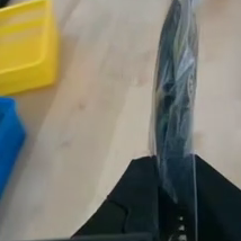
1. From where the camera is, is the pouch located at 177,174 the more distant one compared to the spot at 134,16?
no
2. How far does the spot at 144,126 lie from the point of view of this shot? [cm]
39.4 centimeters
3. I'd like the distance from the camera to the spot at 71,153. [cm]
40.5 centimeters
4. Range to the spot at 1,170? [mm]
398 millimeters
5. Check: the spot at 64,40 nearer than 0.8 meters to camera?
yes
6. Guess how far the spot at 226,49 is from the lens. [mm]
410 millimeters
